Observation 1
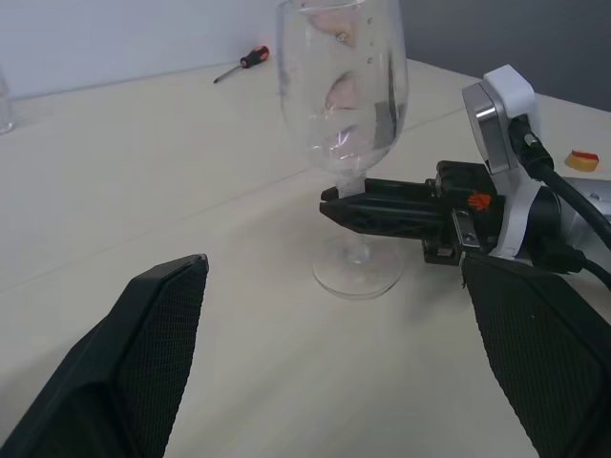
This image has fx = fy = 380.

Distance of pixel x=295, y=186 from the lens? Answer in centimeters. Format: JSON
{"answer_cm": 38.7}
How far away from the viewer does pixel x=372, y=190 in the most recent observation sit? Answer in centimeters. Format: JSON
{"answer_cm": 24.4}
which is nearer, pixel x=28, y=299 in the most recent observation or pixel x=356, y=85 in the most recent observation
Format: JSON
{"answer": "pixel x=356, y=85 in the most recent observation"}
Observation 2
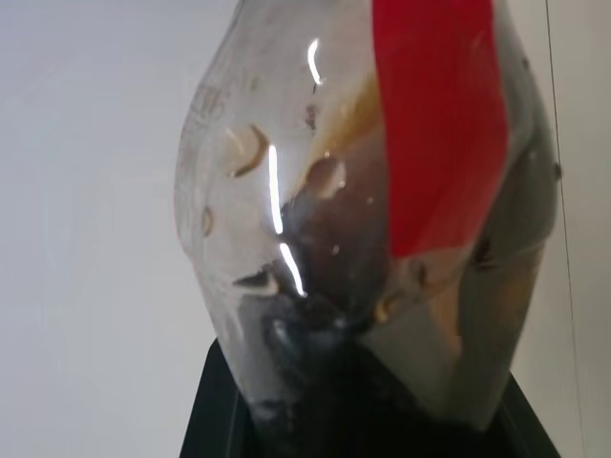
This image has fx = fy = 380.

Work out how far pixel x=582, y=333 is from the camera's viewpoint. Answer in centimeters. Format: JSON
{"answer_cm": 21.7}
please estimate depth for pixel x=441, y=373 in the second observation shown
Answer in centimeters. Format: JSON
{"answer_cm": 8.1}
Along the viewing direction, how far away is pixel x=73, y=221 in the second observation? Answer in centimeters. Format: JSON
{"answer_cm": 41.5}
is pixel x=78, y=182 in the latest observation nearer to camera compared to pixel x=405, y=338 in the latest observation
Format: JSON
{"answer": false}
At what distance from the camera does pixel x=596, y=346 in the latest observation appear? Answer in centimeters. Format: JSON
{"answer_cm": 21.0}
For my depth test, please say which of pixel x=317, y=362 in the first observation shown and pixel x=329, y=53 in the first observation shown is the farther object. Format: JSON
{"answer": "pixel x=317, y=362 in the first observation shown"}
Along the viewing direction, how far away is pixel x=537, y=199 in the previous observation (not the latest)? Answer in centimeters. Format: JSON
{"answer_cm": 20.8}
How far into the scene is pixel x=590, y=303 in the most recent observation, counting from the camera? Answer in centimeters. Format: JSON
{"answer_cm": 21.5}
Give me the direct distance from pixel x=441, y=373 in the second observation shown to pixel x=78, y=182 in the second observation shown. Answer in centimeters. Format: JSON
{"answer_cm": 44.6}
